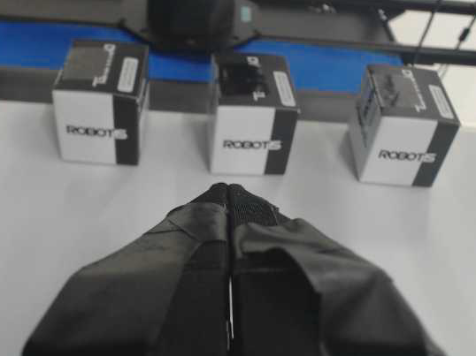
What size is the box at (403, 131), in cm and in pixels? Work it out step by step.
Physical size ≈ 7.9 cm
Opposite edges: (399, 184), (409, 67)
Apparent size = √((409 − 399)² + (184 − 67)²) = 117 px
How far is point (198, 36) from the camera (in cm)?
75.8
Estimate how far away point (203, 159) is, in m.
0.38
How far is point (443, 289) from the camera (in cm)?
31.4
